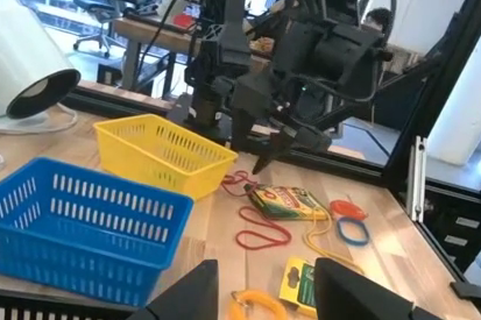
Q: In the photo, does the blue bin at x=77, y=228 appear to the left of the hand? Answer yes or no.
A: Yes
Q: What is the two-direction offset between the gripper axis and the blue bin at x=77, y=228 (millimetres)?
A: Left by 165 millimeters, down by 86 millimeters
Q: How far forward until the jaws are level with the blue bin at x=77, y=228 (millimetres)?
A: Roughly 239 millimeters
